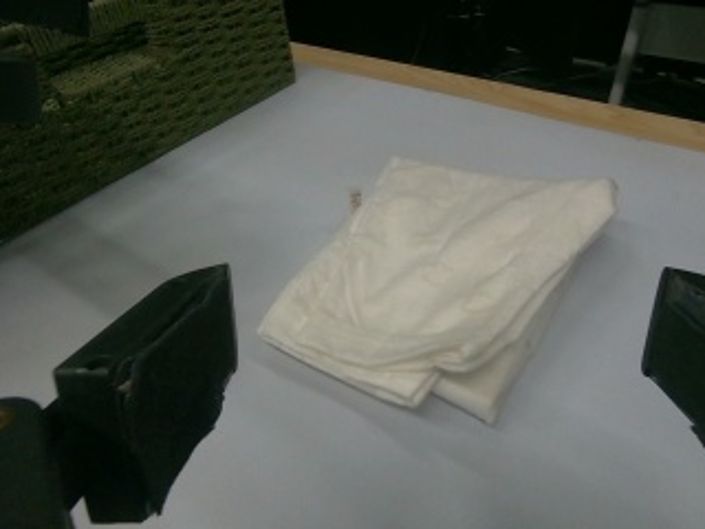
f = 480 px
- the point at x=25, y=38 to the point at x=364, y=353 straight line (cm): 29.5
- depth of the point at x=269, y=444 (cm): 21.6
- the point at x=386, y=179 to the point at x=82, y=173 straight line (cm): 22.9
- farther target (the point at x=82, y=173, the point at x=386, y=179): point at x=82, y=173
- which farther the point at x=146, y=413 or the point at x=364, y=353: point at x=364, y=353
